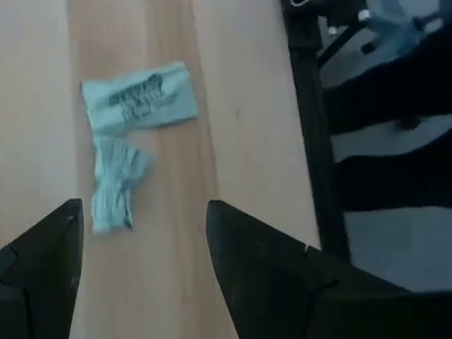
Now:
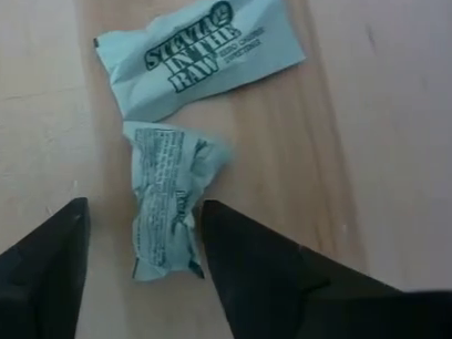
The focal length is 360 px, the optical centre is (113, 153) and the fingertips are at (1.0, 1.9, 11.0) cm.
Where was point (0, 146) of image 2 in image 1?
[13, 140]
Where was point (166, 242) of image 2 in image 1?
[112, 207]
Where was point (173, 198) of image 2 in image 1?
[119, 182]
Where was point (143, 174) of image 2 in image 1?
[102, 166]
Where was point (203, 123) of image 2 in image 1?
[139, 142]
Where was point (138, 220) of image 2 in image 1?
[97, 193]
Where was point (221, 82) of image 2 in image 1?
[151, 120]
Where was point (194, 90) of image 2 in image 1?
[136, 122]
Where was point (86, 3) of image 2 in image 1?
[77, 60]
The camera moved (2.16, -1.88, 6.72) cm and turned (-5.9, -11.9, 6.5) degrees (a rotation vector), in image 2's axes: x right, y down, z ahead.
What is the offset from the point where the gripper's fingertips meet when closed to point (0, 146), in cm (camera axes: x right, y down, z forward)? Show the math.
Match in image 1: (13, 140)
Lens distortion: small
Corrected for the turn = (13, 140) rotated by (5.9, 11.9, -6.5) degrees = (87, 111)
Shift in x = 87 - 0 = 87 px
Pixels from centre = 87 - 113 = -26 px
Depth = (focal length · move right - pixels from centre · move ahead) / shift = (360 · 2.16 - (-26) · 6.72) / 87 = (777.6 - (-174.72)) / 87 = 952.32 / 87 = 10.9 cm
Right of the camera = (x - centre x) · depth / focal length = (0 - 113) · 10.9 / 360 = -3.4 cm
Down from the camera = (y - centre y) · depth / focal length = (146 - 153) · 10.9 / 360 = -0.2 cm
Offset = (right, down, depth) - fingertips = (-3.4, -0.2, 10.9) - (1.0, 1.9, 11.0) = (-4.4, -2.1, -0.1) cm
Between the fingers? no
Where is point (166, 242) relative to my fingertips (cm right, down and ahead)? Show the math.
Match in image 1: (112, 207)
Lens distortion: small
Corrected for the turn = (112, 207) rotated by (5.9, 11.9, -6.5) degrees = (192, 166)
Shift in y = 166 - 242 = -76 px
Pixels from centre = 166 - 153 = 13 px
Depth = (focal length · move down - pixels from centre · move ahead) / shift = (360 · (-1.88) - 13 · 6.72) / (-76) = (-676.8 - 87.36) / (-76) = -764.16 / (-76) = 10.1 cm
Right of the camera = (x - centre x) · depth / focal length = (166 - 113) · 10.1 / 360 = 1.5 cm
Down from the camera = (y - centre y) · depth / focal length = (242 - 153) · 10.1 / 360 = 2.5 cm
Offset = (right, down, depth) - fingertips = (1.5, 2.5, 10.1) - (1.0, 1.9, 11.0) = (0.5, 0.6, -0.9) cm
Between the fingers? yes
